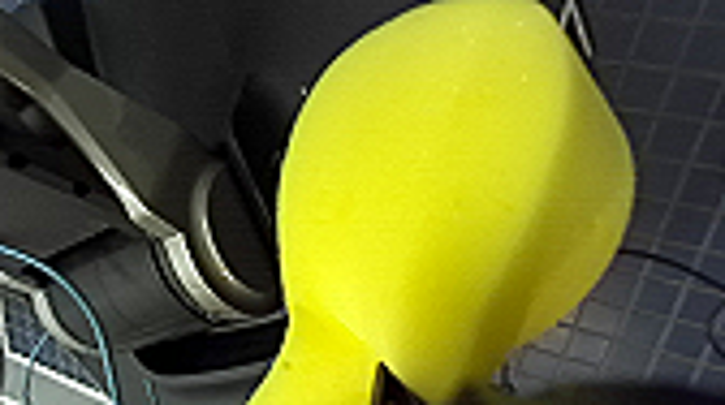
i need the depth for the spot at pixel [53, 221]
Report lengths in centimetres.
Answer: 21.5 cm
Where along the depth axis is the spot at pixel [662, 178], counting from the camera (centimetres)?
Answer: 48.6 cm
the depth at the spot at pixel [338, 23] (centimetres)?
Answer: 27.6 cm
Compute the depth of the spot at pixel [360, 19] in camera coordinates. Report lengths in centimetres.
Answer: 27.3 cm
